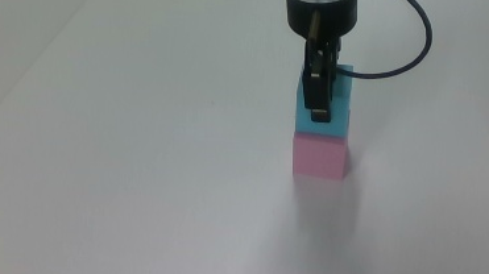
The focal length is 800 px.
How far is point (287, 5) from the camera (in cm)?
84.1
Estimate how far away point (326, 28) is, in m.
0.82
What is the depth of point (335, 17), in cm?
81.7
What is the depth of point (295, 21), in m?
0.84
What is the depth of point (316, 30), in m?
0.83
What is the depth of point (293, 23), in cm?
84.3
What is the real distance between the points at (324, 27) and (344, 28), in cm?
2.3
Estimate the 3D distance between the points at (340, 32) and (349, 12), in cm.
2.3
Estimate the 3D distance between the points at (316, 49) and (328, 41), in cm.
1.6
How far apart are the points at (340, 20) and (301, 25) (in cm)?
4.1
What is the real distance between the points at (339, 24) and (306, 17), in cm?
3.5
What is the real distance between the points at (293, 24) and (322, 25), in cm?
3.5
